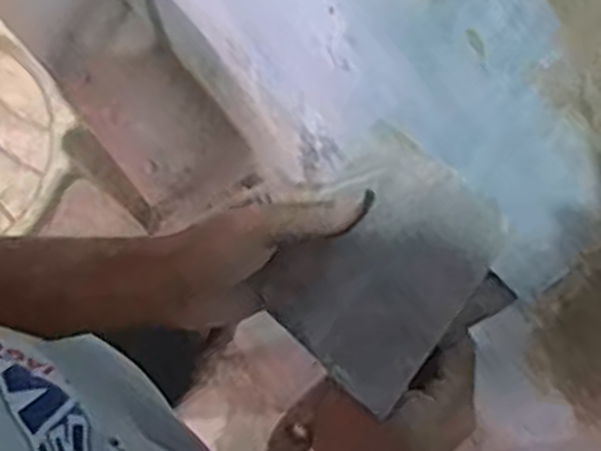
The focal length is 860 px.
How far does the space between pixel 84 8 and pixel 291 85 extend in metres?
0.652

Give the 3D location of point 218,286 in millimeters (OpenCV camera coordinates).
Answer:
(-49, 37, 510)

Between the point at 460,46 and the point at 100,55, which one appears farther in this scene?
the point at 100,55

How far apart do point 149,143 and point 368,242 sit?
1198 millimetres

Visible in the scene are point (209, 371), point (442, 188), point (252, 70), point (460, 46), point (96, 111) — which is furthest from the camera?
point (96, 111)

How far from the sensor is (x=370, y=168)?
19.84 inches

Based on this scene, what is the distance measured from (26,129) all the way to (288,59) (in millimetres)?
396

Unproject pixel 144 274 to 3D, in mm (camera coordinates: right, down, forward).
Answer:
(-91, 29, 499)

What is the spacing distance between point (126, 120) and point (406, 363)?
128.2 centimetres

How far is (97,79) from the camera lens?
1723 mm

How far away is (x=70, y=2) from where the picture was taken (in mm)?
1849

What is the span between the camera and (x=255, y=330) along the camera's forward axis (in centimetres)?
153.7

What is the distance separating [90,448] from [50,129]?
90.2 cm

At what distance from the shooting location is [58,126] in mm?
1235

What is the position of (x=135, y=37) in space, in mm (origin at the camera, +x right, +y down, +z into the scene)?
(-327, -374, 1694)

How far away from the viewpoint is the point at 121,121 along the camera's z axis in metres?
1.671

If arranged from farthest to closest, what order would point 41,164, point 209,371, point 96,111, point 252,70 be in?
point 96,111, point 209,371, point 252,70, point 41,164

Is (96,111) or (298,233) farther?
(96,111)

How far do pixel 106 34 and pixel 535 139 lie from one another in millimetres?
1208

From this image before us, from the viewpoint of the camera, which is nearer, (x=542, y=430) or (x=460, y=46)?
(x=460, y=46)

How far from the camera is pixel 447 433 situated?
19.75 inches

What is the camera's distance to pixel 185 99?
1.641 meters

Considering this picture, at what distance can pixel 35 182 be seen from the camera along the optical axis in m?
1.152
